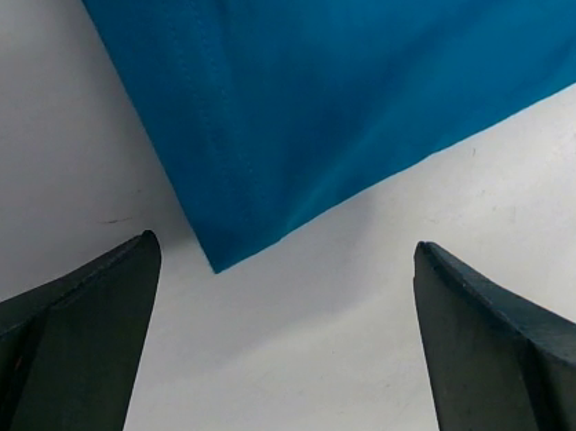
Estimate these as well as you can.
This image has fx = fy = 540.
Input: From the tips of the fingers, how far is it to the teal cloth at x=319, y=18?
Output: 6.4 cm.
